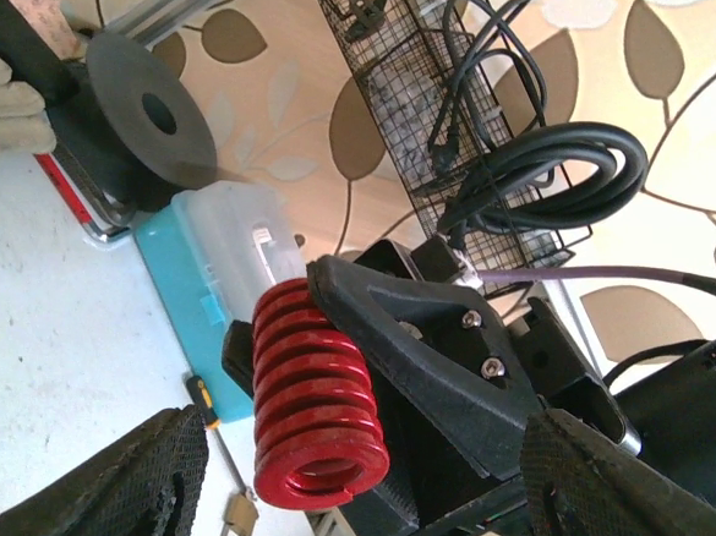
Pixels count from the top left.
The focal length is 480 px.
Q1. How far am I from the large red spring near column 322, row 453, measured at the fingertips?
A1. around 1.2 cm

